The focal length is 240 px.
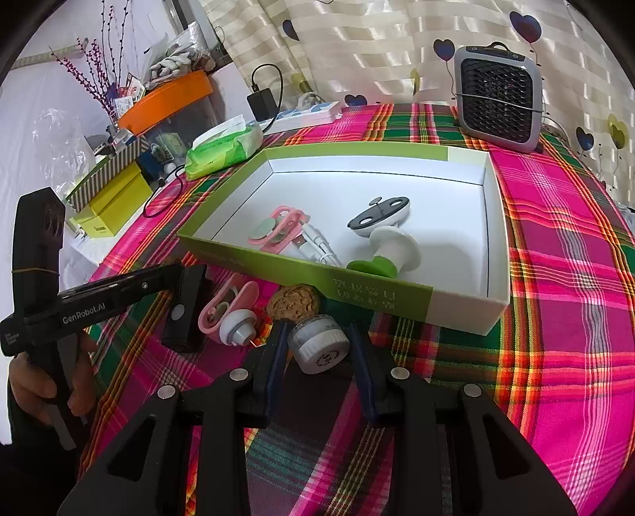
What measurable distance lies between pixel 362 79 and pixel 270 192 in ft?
1.12

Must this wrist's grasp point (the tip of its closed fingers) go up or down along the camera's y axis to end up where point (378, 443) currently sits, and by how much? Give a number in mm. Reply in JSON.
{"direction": "down", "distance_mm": 47}

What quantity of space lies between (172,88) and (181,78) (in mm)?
35

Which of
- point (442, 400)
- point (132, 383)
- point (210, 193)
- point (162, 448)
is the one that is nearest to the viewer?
point (162, 448)

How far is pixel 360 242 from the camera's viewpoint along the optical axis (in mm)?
173

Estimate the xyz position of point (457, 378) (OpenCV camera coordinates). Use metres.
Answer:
(0.070, 0.056, 0.097)

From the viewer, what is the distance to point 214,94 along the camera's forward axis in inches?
19.77

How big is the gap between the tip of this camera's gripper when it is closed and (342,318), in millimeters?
19

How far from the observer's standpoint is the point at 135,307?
0.666ft

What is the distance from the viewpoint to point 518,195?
0.16 m

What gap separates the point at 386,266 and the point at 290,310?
2.17 inches

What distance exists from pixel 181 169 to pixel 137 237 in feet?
0.77

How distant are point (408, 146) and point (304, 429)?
8.78 inches

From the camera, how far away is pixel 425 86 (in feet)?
1.11

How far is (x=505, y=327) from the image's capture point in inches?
4.08

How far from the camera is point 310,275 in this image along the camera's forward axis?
0.14 m

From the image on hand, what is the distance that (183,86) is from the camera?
1.252 ft

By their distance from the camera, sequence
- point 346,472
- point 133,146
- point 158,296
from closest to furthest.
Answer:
1. point 346,472
2. point 158,296
3. point 133,146

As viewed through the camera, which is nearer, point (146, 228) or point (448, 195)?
point (448, 195)

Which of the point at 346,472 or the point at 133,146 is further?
the point at 133,146

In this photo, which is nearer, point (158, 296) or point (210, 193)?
point (158, 296)

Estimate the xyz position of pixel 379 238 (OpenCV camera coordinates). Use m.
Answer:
(0.036, -0.016, 0.136)

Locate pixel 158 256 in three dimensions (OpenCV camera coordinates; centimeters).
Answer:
(-19.0, -1.2, 25.1)

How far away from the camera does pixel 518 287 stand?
0.11 metres

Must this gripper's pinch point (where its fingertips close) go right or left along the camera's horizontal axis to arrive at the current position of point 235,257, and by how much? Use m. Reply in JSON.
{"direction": "left", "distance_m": 0.057}

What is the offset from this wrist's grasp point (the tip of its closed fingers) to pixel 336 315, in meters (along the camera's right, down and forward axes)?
(0.011, -0.007, 0.013)

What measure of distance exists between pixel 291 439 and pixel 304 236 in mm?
133
